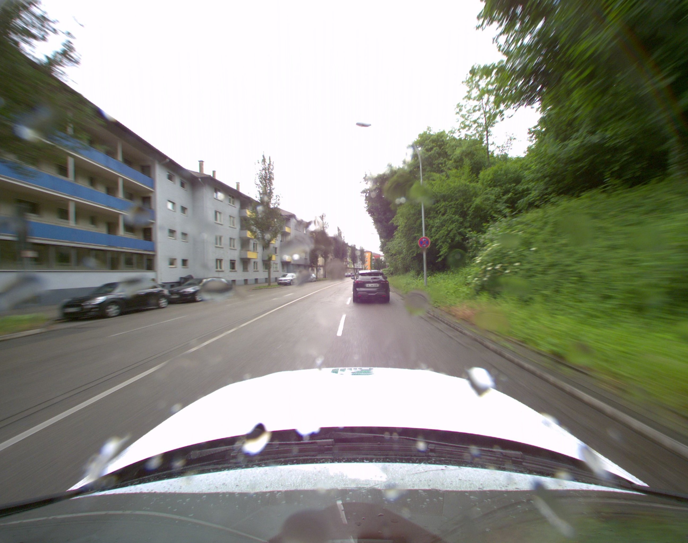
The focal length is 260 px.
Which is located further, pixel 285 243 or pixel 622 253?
pixel 285 243

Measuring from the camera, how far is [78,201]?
600 inches

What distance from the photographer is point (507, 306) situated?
665 cm

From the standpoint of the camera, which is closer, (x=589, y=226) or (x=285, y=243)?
(x=589, y=226)

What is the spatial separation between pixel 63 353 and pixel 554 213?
584 inches

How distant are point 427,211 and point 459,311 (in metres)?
13.4

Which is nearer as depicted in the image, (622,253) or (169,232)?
(622,253)

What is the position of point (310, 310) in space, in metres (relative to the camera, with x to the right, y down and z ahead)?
(-1.51, 1.59, 10.11)

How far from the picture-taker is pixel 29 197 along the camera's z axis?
1386 cm

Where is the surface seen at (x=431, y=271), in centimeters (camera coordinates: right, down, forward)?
(686, 10, 2127)

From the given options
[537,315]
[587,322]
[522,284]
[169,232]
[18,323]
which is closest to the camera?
[587,322]

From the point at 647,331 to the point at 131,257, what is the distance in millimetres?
28175

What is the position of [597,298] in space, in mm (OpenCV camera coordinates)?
(4868, 544, 5038)

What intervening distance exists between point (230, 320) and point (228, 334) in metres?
2.18

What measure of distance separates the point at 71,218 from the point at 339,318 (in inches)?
781

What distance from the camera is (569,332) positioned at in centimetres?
431

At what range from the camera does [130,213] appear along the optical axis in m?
20.9

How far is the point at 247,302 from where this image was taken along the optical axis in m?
13.5

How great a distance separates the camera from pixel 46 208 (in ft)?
48.2

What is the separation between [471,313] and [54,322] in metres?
14.2

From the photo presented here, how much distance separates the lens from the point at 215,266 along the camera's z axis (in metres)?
28.7

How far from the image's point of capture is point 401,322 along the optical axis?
7701 mm

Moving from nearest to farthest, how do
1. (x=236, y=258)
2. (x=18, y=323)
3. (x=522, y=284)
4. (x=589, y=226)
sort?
(x=589, y=226) < (x=522, y=284) < (x=18, y=323) < (x=236, y=258)
